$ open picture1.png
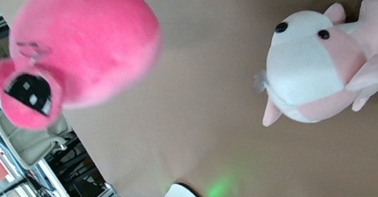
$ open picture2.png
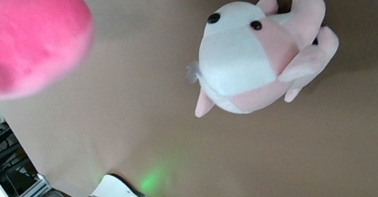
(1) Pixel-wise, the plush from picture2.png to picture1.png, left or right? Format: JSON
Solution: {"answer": "right"}
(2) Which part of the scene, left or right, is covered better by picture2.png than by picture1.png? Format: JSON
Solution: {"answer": "right"}
